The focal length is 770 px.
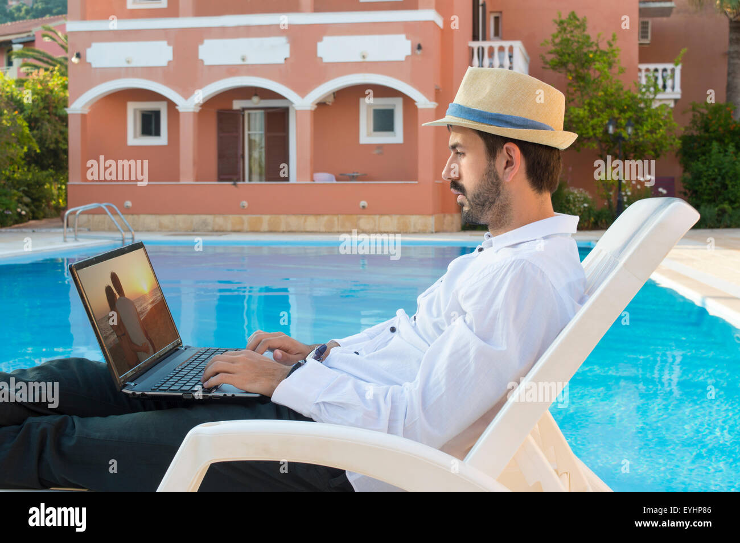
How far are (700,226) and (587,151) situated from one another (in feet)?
11.8

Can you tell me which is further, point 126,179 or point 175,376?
point 126,179

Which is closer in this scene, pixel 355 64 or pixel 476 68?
pixel 476 68

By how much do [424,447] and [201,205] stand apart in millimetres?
16185

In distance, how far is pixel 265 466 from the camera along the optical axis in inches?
65.7

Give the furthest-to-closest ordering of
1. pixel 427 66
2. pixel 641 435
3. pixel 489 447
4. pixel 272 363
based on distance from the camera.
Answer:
pixel 427 66 > pixel 641 435 > pixel 272 363 > pixel 489 447

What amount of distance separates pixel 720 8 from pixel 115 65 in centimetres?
1458

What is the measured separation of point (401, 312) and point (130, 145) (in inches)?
697

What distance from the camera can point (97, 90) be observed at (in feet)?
56.7

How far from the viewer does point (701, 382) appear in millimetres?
5055

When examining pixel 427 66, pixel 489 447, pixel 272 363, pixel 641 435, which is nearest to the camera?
pixel 489 447

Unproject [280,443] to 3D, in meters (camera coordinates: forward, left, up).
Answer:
(1.38, 0.16, -0.31)

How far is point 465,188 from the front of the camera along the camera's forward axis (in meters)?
1.93

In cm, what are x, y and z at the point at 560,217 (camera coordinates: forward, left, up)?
(194, -48, 14)

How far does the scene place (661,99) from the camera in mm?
18984

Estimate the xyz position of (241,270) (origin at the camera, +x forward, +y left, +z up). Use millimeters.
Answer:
(10594, 1763, 12)

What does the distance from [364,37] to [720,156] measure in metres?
8.58

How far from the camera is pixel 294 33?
16516 millimetres

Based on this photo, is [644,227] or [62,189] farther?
[62,189]

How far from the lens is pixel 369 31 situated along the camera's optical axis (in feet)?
53.2

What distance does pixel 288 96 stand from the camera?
16641 millimetres

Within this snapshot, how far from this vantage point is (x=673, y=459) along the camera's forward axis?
363 centimetres

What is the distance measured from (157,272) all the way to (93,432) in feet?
28.7
